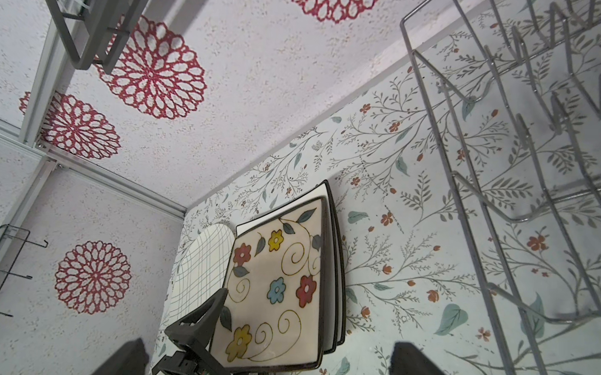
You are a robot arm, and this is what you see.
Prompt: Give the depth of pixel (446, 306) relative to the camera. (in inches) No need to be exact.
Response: Roughly 12 inches from the viewpoint.

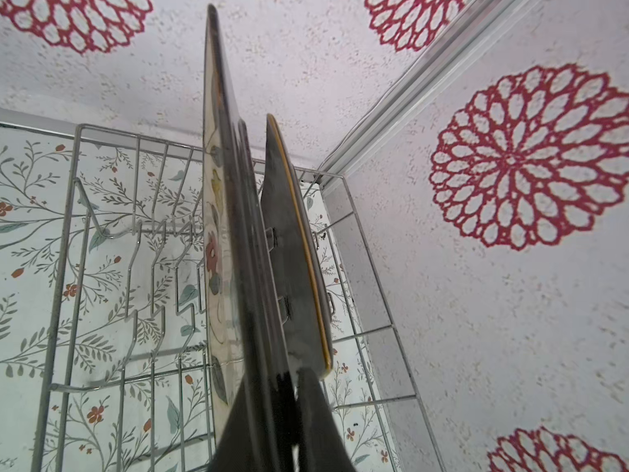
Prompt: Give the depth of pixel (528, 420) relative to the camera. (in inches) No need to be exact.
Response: Roughly 14 inches from the viewpoint.

